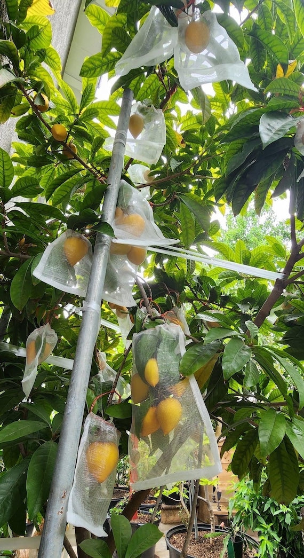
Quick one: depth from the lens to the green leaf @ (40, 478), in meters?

0.800 m or so.

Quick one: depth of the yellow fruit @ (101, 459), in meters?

0.796 m or so.

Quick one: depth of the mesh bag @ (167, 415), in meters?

0.812 m or so.

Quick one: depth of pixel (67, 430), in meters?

0.715 m or so.

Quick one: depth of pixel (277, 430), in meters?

0.849 m or so.

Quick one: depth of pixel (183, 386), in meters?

0.848 m or so.

